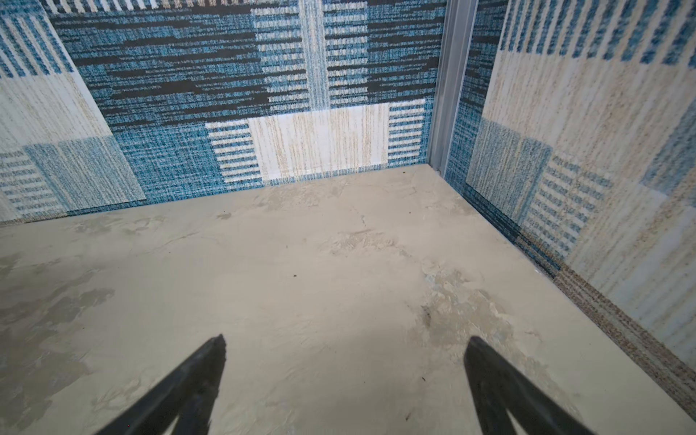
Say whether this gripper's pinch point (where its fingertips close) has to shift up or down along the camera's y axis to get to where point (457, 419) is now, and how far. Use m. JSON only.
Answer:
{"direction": "down", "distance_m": 0.085}

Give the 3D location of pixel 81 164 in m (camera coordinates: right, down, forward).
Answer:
(-0.436, -0.079, 0.405)

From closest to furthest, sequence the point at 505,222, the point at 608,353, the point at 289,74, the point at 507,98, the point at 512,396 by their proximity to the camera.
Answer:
the point at 512,396
the point at 608,353
the point at 507,98
the point at 505,222
the point at 289,74

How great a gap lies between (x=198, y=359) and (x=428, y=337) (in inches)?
7.64

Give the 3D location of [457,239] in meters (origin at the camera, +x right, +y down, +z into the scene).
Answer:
(0.146, 0.029, 0.315)

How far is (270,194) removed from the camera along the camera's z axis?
42.4cm

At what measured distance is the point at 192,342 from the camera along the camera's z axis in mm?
226

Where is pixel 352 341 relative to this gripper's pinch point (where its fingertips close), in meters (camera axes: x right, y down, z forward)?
(0.008, 0.056, 0.125)

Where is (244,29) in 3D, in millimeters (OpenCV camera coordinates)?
(-146, -255, 359)

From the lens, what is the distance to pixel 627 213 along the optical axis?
8.93 inches

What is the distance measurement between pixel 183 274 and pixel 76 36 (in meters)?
0.339

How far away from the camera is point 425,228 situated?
33.3 cm

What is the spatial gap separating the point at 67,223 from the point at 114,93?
0.206 m

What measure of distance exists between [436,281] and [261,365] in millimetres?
186

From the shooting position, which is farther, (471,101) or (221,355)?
(471,101)

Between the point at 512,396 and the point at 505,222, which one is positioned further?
the point at 505,222

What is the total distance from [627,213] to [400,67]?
0.351 m

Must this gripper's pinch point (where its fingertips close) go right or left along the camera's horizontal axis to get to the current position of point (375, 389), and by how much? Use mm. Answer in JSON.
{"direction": "right", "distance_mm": 26}

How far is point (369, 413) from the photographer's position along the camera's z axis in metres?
0.178

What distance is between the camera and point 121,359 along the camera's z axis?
21.6 centimetres

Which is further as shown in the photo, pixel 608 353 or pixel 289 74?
pixel 289 74

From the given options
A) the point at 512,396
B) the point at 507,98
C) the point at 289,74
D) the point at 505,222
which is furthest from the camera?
the point at 289,74

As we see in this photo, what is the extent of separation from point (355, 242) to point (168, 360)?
0.708ft

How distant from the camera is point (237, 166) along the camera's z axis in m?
0.458

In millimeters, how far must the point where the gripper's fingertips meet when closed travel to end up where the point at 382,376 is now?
128

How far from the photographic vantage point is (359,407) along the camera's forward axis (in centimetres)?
18.1

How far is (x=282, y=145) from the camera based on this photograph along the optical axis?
45.6 cm
